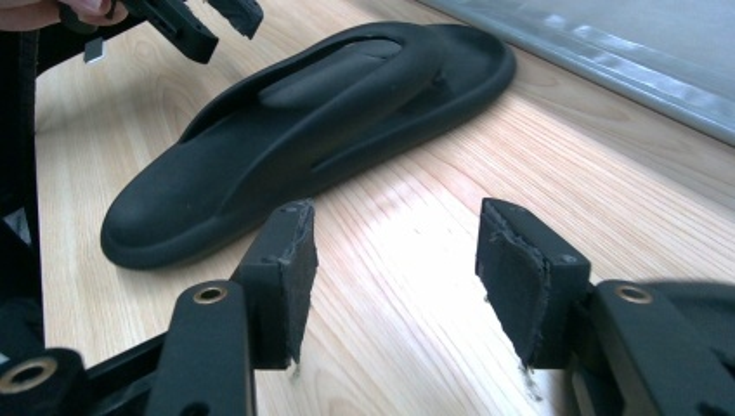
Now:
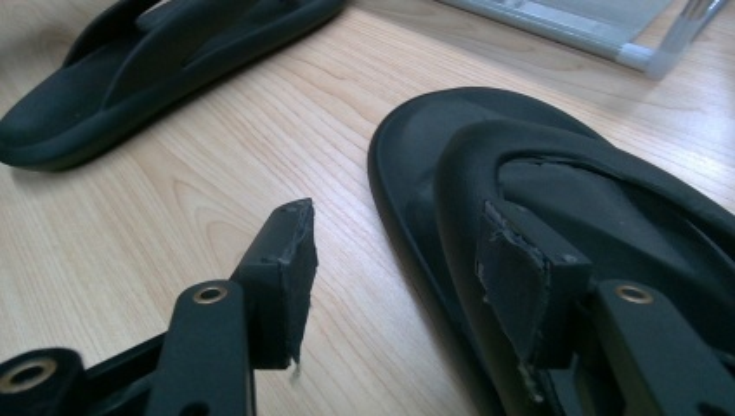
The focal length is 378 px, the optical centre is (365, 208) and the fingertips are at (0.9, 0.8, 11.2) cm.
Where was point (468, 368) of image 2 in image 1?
out of view
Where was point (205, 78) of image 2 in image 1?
[332, 179]
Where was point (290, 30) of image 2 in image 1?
[438, 122]
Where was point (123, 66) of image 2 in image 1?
[247, 172]
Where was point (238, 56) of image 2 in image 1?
[374, 154]
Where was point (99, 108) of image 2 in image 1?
[214, 213]
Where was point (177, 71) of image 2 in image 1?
[304, 174]
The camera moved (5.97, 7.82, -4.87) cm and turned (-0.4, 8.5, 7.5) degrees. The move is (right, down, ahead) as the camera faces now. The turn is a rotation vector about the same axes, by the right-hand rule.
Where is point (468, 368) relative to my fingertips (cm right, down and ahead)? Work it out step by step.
Same point in image 1: out of view, so can't triangulate
Estimated depth ≈ 13.8 cm
Right of the camera = (x - centre x) × depth / focal length = (468 - 365) × 13.8 / 378 = 3.8 cm
Down from the camera = (y - centre y) × depth / focal length = (368 - 208) × 13.8 / 378 = 5.8 cm
Offset = (right, down, depth) - fingertips = (3.8, 5.8, 13.8) - (0.9, 0.8, 11.2) = (2.9, 5.0, 2.6) cm
Between the fingers? no
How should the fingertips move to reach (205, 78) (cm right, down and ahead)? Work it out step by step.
Same point in image 1: (332, 179)
Lens distortion: small
Without the rotation = (332, 179) rotated by (0.4, -8.5, -7.5) degrees = (271, 184)
Parallax in y = 184 - 78 = 106 px
Pixels from centre = 184 - 208 = -24 px
Depth = (focal length × move down - pixels from centre × move ahead) / parallax = (378 × 7.82 - (-24) × (-4.87)) / 106 = (2955.96 - 116.88) / 106 = 2839.08 / 106 = 26.8 cm
Right of the camera ≈ -11.5 cm
Down from the camera ≈ -9.3 cm
Offset = (right, down, depth) - fingertips = (-11.5, -9.3, 26.8) - (0.9, 0.8, 11.2) = (-12.4, -10.1, 15.6) cm
Between the fingers? no
